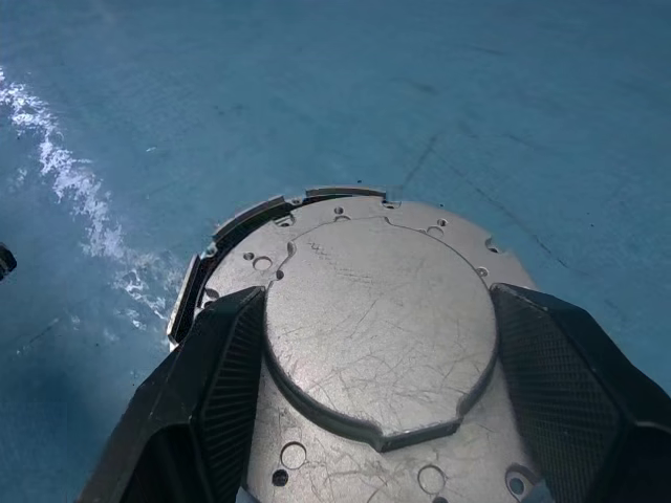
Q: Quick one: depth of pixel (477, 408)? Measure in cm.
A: Around 8.7 centimeters.
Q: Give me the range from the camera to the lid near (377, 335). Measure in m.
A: It's about 0.092 meters away.
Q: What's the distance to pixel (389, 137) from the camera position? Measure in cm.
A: I'd say 21.5 centimeters.
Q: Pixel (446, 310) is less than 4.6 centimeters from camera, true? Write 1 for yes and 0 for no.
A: 0
